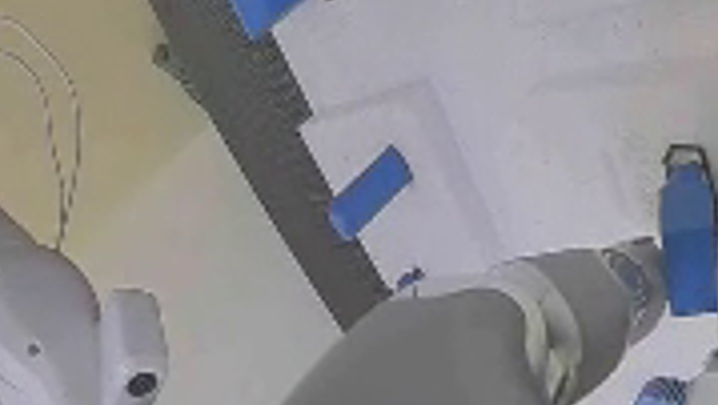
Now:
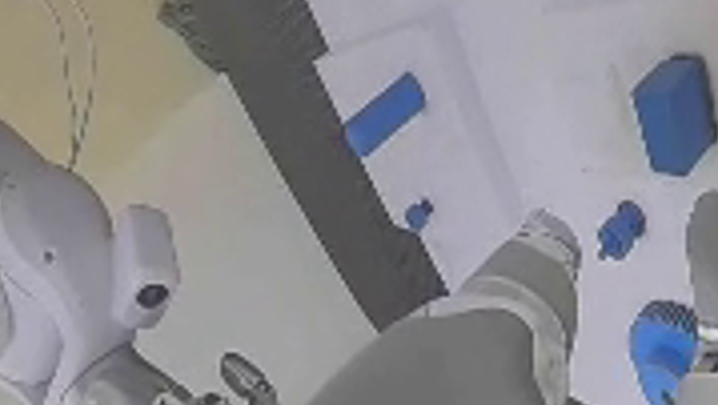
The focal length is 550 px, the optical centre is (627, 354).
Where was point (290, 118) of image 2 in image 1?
[281, 174]
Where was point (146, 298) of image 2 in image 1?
[136, 387]
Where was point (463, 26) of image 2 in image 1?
[447, 100]
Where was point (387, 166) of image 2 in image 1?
[377, 238]
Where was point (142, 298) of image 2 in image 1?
[131, 387]
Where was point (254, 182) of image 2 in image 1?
[251, 227]
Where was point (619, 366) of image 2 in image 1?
out of view
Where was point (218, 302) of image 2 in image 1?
[219, 349]
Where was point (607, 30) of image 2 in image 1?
[599, 113]
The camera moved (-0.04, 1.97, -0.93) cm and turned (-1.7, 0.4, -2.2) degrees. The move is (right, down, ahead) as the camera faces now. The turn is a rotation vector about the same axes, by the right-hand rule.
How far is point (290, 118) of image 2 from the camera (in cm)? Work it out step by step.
In image 1: (281, 174)
Lens distortion: too large to triangulate
Estimated depth ~ 40.7 cm
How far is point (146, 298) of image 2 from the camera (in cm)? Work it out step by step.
In image 1: (136, 387)
Lens distortion: too large to triangulate
Estimated depth ~ 22.8 cm
